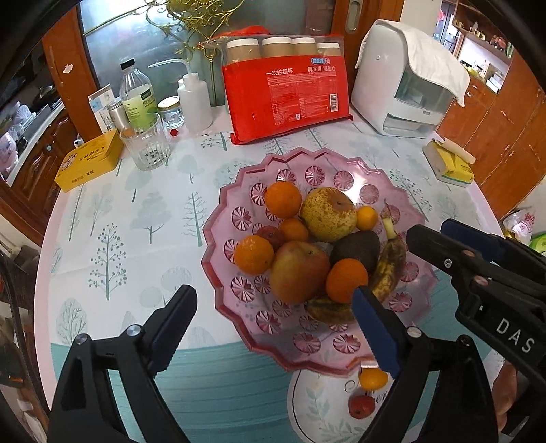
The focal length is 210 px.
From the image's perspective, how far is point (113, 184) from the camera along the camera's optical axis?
1.063ft

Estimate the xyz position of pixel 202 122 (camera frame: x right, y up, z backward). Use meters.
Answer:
(-0.147, 0.232, -0.389)

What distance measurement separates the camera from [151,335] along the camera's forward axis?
67 mm

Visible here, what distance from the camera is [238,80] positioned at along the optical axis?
0.27m

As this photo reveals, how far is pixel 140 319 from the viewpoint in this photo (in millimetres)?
219

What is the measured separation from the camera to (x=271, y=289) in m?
0.22

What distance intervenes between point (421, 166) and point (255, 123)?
1.287 ft

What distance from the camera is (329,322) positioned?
193mm

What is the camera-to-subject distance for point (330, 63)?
31.3cm

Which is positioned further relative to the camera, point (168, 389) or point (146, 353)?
point (168, 389)

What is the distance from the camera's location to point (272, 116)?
33.6cm

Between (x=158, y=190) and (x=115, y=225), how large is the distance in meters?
0.10

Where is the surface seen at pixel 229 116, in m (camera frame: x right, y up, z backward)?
(-0.099, 0.268, -0.432)

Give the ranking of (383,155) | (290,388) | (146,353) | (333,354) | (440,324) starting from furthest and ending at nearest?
(383,155)
(440,324)
(290,388)
(333,354)
(146,353)

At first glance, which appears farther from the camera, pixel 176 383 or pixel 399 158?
pixel 399 158

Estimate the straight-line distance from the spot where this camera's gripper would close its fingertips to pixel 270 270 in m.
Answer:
0.08

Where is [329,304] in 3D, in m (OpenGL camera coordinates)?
(0.058, -0.073, -0.195)

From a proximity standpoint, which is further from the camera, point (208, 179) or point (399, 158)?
point (399, 158)

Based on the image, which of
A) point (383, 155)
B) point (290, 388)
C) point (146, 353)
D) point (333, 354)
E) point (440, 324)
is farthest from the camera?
point (383, 155)

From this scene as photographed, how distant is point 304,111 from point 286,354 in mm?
395

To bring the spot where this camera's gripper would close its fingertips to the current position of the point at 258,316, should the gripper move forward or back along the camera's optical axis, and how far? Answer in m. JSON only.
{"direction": "forward", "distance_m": 0.058}

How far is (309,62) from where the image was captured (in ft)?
0.97

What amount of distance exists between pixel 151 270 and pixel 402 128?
62.4 centimetres

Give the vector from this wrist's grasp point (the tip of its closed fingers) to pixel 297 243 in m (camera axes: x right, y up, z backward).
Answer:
(0.027, 0.022, -0.089)

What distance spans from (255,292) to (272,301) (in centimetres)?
2.2

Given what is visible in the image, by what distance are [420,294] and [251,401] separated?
0.763ft

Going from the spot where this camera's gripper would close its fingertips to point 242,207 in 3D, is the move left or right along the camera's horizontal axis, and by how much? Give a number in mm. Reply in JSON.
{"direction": "left", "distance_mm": 35}
